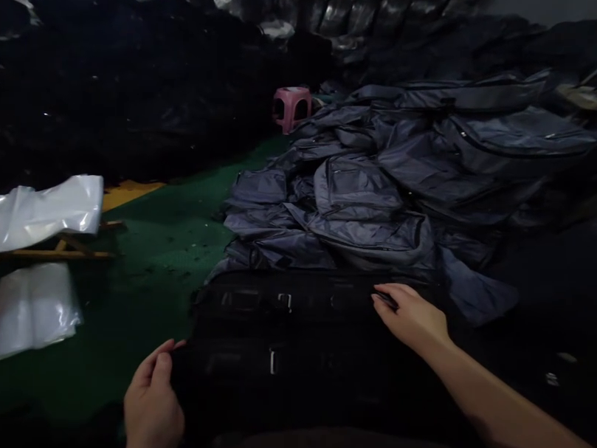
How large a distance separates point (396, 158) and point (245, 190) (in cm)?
83.2

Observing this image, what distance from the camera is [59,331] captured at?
742 millimetres

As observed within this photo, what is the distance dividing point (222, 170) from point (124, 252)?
914mm

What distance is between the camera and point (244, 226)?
1.127 meters

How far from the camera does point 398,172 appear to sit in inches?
43.99

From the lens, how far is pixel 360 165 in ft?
3.901

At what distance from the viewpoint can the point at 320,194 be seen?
117.0 cm

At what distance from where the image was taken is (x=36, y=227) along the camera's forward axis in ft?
2.458

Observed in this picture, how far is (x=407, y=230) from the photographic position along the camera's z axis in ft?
3.190

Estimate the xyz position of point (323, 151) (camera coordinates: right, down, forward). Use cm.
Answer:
(13.8, -56.0, 141.3)

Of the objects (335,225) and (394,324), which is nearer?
(394,324)

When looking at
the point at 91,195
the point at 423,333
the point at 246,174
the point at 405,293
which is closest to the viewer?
the point at 423,333

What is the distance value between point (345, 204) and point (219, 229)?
26.13 inches

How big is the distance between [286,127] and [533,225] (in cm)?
208.0

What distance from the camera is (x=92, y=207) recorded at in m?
0.854

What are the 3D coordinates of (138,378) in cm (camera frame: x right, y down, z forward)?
(-20.4, 26.2, 26.9)

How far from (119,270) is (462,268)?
1.419 metres

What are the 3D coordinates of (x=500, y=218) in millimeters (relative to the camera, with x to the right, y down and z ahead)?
(829, -30, 1056)

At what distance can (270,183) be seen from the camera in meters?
1.476

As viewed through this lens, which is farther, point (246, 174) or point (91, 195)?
point (246, 174)

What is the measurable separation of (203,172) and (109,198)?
0.673m

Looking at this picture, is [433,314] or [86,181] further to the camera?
[86,181]

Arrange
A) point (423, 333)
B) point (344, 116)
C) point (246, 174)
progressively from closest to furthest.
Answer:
point (423, 333), point (344, 116), point (246, 174)
